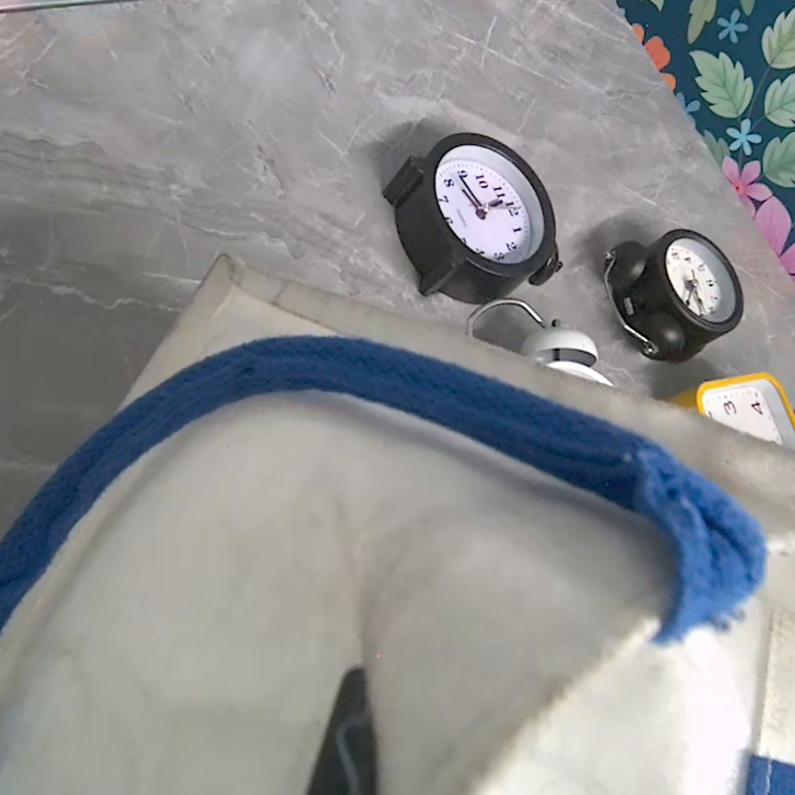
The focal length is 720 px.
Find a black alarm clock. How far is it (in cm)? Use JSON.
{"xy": [474, 221], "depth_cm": 47.0}
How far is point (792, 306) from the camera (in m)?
0.654
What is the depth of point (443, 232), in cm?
45.5
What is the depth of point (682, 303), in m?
0.506
